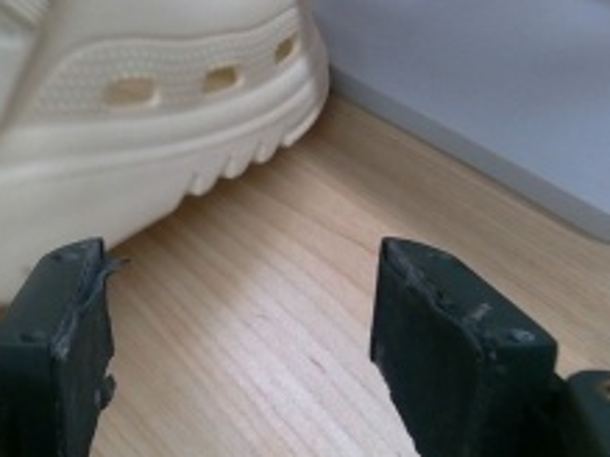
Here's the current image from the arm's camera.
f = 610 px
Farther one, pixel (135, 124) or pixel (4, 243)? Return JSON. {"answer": "pixel (135, 124)"}
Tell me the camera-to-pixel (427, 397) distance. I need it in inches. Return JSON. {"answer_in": 3.5}
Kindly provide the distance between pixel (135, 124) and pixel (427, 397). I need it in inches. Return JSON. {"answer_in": 4.6}
